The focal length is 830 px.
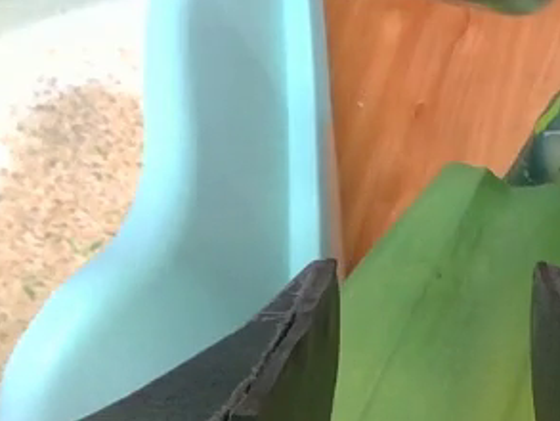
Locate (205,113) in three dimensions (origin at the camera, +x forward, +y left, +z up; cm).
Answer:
(31.5, 2.6, 3.6)

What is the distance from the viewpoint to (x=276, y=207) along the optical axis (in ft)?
1.101

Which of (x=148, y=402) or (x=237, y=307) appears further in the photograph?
(x=237, y=307)

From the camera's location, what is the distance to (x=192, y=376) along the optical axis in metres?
0.096

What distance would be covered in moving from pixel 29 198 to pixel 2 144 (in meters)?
0.054

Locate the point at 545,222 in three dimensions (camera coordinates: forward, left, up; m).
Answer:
(0.230, -0.077, -0.004)

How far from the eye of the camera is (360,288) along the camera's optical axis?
24.6 centimetres

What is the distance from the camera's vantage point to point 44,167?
546 mm

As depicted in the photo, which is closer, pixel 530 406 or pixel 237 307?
pixel 530 406

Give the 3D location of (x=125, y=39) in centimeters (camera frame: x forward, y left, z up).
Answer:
(57.3, 9.9, 11.4)

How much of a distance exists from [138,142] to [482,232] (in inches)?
12.60

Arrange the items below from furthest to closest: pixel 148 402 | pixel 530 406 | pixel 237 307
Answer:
1. pixel 237 307
2. pixel 530 406
3. pixel 148 402

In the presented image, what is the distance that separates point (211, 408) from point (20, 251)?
0.461m

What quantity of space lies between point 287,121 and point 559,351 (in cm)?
26.1

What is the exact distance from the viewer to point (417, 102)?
46.1cm

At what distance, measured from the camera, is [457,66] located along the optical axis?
0.461m

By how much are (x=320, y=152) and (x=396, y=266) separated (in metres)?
0.119

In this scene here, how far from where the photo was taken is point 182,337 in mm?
276

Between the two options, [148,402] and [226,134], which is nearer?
[148,402]

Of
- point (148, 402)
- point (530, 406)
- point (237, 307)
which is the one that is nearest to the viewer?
point (148, 402)

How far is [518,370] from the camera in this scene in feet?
0.684

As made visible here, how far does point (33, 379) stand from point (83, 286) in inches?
1.15

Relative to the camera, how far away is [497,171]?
1.383ft
